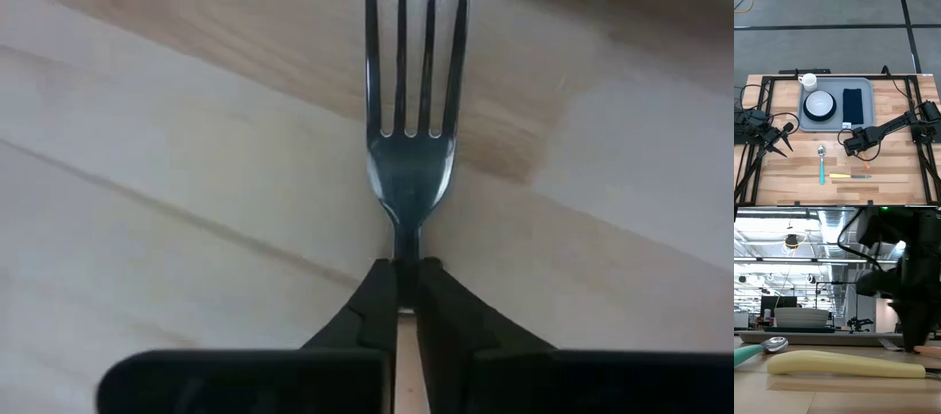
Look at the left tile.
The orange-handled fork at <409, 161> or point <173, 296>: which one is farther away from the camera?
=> Looks like point <173, 296>.
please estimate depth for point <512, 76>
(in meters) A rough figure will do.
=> Depth: 0.09 meters.
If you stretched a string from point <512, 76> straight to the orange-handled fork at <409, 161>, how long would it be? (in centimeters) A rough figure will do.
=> They're about 3 centimeters apart.
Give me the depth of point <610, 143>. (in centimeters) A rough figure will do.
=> Maybe 10 centimeters.
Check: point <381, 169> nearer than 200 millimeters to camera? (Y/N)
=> Y.
